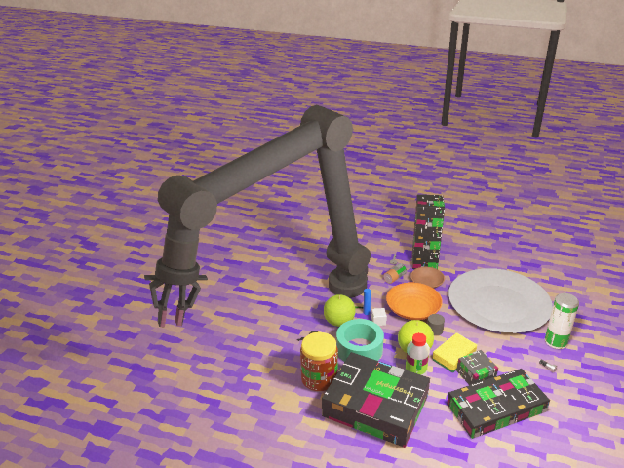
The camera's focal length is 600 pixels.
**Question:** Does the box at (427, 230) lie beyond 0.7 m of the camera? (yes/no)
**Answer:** Yes.

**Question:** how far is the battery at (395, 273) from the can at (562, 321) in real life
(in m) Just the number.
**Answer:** 0.45

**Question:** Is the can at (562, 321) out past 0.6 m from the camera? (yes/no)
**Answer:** Yes.

